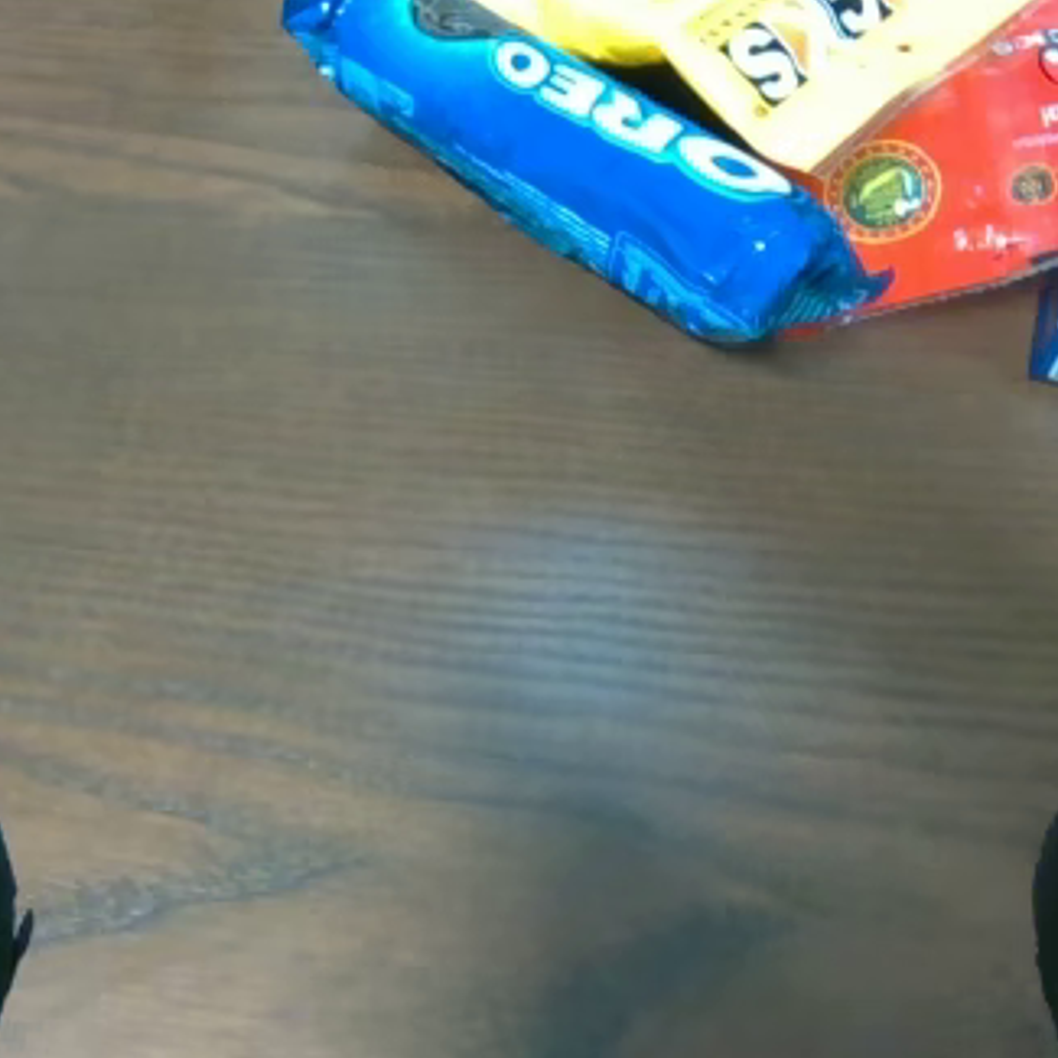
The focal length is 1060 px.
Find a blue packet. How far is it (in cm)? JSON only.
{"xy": [642, 200], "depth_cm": 25.4}
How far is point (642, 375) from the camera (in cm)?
26.7
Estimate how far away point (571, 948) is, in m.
0.190
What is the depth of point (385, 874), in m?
0.198
